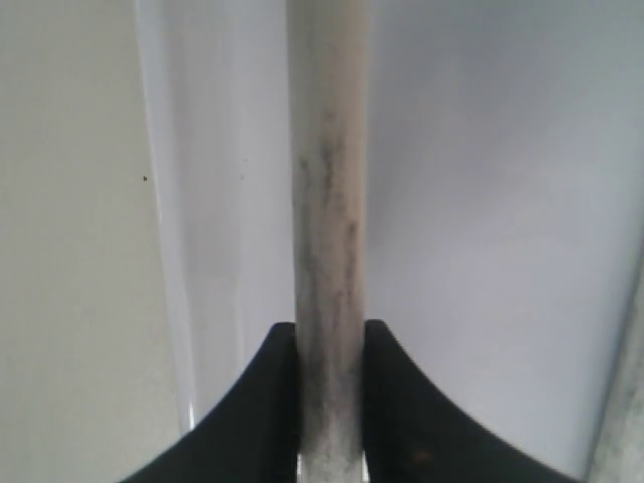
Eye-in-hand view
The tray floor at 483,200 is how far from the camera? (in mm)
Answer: That's 131 mm.
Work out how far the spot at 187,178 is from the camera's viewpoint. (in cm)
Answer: Somewhere near 13.9 cm.
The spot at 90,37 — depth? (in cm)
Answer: The depth is 13.0 cm.
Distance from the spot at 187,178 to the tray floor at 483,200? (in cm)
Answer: I get 8.1 cm.
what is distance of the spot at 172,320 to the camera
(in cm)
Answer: It's roughly 15.6 cm from the lens.
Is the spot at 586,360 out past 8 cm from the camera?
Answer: Yes
